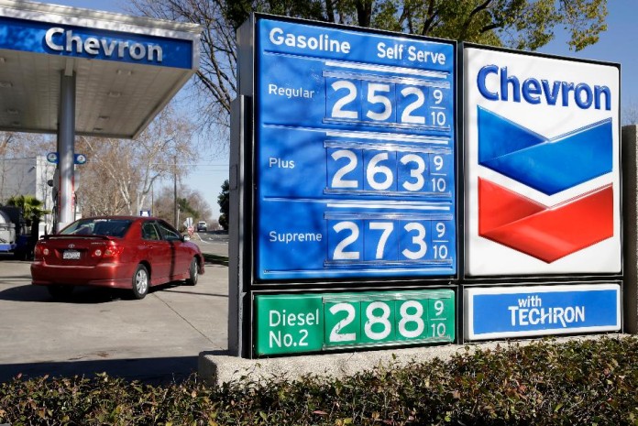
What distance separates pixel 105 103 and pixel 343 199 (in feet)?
67.5

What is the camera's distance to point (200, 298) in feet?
44.9

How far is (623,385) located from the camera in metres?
4.01

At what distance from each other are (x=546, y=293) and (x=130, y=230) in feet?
30.5

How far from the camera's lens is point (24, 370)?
687 centimetres

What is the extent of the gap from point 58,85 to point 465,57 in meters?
18.4

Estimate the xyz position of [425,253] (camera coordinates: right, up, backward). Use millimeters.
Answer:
(850, -321, -5301)

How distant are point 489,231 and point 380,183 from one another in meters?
1.07

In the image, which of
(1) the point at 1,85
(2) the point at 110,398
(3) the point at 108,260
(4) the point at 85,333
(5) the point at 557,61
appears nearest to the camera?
(2) the point at 110,398

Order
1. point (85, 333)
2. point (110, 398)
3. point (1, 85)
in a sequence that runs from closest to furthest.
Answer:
point (110, 398) → point (85, 333) → point (1, 85)

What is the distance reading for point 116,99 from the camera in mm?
22672

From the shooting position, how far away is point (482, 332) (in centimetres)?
547

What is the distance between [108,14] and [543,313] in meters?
14.3

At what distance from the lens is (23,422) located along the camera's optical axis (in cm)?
353

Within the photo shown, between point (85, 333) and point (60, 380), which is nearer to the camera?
point (60, 380)

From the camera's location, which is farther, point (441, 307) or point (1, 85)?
point (1, 85)

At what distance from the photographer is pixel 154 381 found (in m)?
6.42

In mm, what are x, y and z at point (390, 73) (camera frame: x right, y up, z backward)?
(556, 1091, -5215)

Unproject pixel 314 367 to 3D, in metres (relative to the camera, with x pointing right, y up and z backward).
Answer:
(-0.03, -1.11, -4.78)

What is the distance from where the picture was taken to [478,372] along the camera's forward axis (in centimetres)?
459

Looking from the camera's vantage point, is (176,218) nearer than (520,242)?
No

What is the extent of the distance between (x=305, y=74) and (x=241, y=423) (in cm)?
256

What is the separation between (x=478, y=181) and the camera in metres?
5.47
